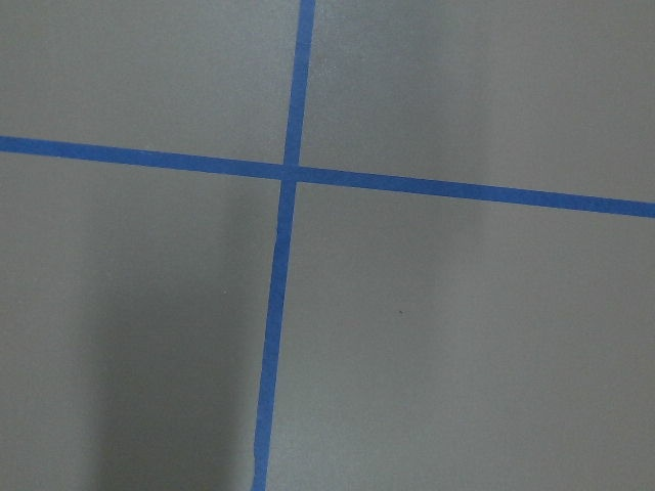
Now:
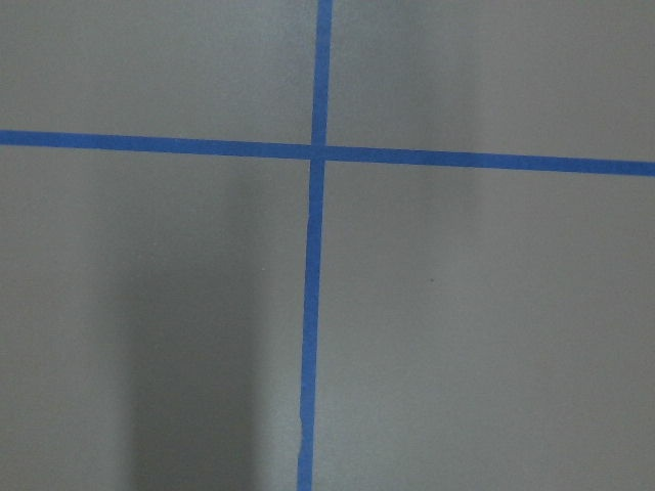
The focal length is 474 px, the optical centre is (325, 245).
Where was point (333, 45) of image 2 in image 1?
[311, 63]
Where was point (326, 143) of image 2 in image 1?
[299, 164]
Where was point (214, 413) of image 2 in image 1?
[162, 443]
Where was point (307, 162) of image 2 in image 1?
[278, 182]
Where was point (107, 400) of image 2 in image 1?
[49, 422]
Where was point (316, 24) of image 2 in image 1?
[296, 40]
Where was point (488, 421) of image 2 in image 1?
[454, 467]
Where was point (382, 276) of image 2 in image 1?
[349, 306]
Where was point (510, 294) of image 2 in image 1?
[483, 332]
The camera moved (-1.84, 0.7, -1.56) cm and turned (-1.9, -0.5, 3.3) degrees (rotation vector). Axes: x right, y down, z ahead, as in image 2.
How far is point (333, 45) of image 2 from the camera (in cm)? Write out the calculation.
In image 1: (311, 63)
Lens distortion: small
Without the rotation = (311, 63) rotated by (1.9, 0.5, -3.3) degrees = (304, 46)
Disparity in x = 304 - 333 = -29 px
Pixels from centre = 304 - 325 = -21 px
Depth = (focal length * move right - pixels from centre * move ahead) / disparity = (474 * (-1.84) - (-21) * (-1.56)) / (-29) = (-872.16 - 32.76) / (-29) = -904.92 / (-29) = 31.2 cm
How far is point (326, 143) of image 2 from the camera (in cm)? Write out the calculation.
In image 1: (299, 164)
Lens distortion: small
Without the rotation = (299, 164) rotated by (1.9, 0.5, -3.3) degrees = (298, 149)
Disparity in x = 298 - 326 = -28 px
Pixels from centre = 298 - 325 = -27 px
Depth = (focal length * move right - pixels from centre * move ahead) / disparity = (474 * (-1.84) - (-27) * (-1.56)) / (-28) = (-872.16 - 42.12) / (-28) = -914.28 / (-28) = 32.7 cm
